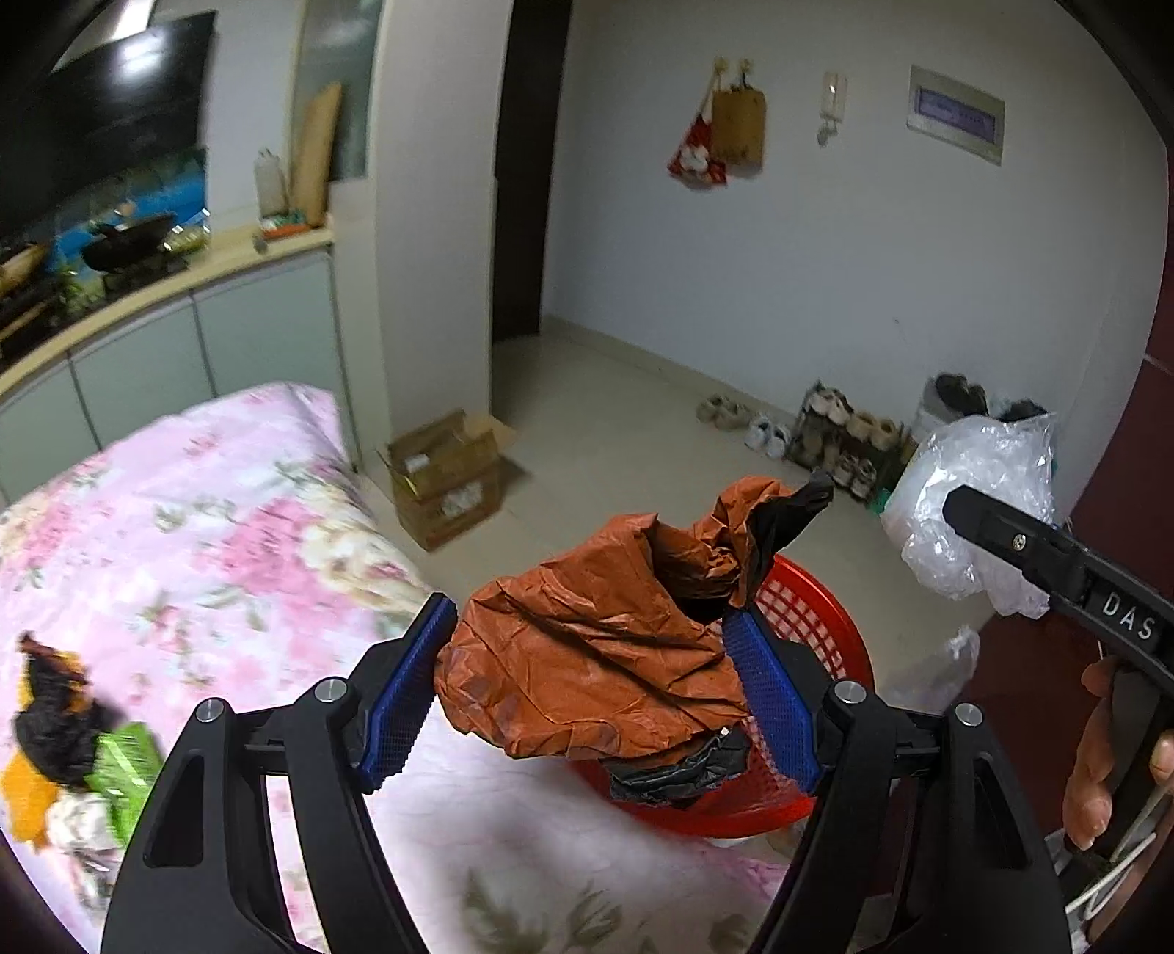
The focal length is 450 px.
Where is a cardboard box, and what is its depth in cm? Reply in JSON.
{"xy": [446, 468], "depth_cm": 106.0}
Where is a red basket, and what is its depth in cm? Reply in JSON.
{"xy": [800, 610], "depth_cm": 29.1}
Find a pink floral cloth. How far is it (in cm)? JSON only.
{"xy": [213, 555], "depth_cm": 21.4}
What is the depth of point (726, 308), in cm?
178.5
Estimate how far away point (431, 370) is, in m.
1.060
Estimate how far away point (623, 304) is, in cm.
211.2
